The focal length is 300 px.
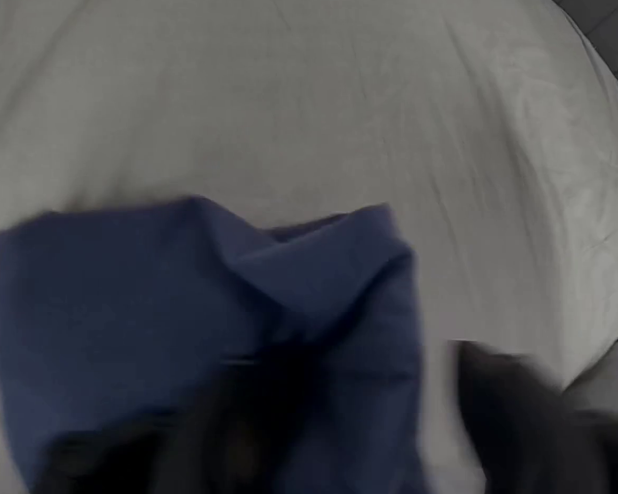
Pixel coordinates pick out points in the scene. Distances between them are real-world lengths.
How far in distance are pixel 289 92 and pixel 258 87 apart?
0.02 metres

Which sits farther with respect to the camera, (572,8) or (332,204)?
(572,8)

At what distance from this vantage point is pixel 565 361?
208 mm

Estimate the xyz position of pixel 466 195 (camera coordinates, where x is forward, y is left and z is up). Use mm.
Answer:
(211, -123, 40)

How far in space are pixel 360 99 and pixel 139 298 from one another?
0.20m

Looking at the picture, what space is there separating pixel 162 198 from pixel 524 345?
28.4 centimetres

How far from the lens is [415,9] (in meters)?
0.25

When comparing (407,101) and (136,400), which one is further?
(407,101)

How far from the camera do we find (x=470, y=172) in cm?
21.8

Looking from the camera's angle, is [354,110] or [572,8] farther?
[572,8]

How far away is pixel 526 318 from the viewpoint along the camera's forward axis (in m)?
0.20

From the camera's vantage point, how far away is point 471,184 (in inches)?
8.46

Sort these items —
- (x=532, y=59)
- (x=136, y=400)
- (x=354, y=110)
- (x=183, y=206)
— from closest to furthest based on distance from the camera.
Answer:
(x=136, y=400), (x=183, y=206), (x=354, y=110), (x=532, y=59)

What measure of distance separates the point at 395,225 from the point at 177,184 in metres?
0.14

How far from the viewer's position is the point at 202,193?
16.3cm

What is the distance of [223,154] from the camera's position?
17.0 cm

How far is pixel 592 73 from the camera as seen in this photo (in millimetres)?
369

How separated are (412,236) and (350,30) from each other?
19.2 cm

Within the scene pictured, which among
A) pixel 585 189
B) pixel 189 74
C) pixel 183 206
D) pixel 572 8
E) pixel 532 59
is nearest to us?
pixel 183 206

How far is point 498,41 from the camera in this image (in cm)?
28.6

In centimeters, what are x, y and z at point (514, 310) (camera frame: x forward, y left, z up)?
(20.2, -16.3, -5.7)

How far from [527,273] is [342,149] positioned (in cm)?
19.2

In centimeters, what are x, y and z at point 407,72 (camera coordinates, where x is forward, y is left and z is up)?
(22.4, -8.2, 15.5)
